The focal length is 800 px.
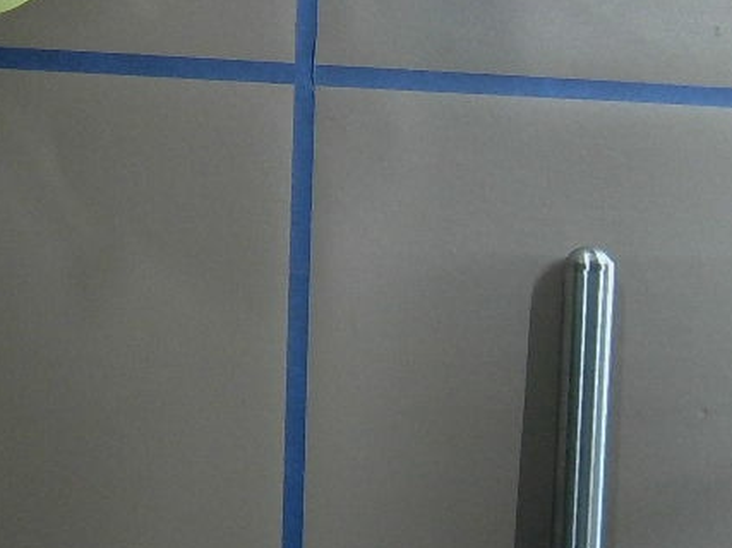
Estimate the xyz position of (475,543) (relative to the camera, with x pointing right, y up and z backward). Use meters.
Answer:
(0.053, -0.132, -0.390)

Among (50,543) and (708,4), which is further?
(708,4)

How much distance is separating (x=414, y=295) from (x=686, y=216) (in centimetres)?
14.3

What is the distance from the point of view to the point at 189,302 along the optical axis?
1.205 ft

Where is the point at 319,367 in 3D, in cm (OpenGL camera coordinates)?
(-2.2, -4.4, -37.7)

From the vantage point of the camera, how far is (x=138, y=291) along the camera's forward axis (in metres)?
0.364

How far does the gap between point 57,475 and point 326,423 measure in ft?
0.410

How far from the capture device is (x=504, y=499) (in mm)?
392

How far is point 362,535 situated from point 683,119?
0.258 meters

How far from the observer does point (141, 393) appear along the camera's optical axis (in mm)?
365

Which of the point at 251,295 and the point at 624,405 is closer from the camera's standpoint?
the point at 251,295

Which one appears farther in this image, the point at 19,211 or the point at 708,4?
the point at 708,4

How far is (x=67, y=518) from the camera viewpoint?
14.25 inches

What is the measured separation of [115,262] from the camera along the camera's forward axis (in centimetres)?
36.2

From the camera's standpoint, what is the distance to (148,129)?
1.189ft

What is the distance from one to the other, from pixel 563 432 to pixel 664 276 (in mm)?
93

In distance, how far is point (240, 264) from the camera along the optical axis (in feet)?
1.214

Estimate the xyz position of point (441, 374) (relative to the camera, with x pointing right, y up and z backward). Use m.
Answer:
(0.036, -0.048, -0.386)

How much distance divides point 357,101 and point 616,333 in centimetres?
17.0

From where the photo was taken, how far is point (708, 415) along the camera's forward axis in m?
0.406

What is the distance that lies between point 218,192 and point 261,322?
6.4cm
